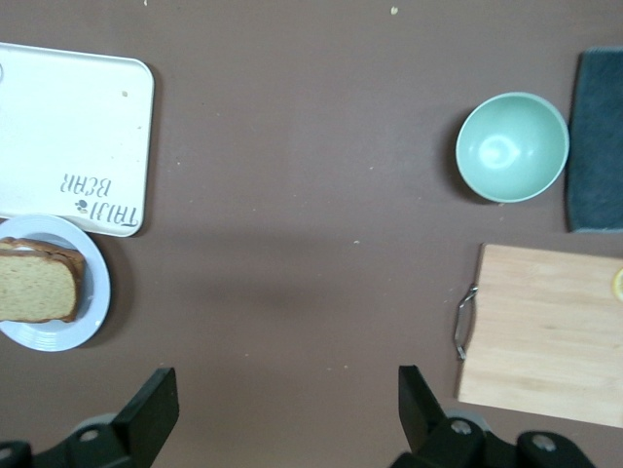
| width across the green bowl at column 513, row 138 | 13 centimetres. |
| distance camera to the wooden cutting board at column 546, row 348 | 53 centimetres. |
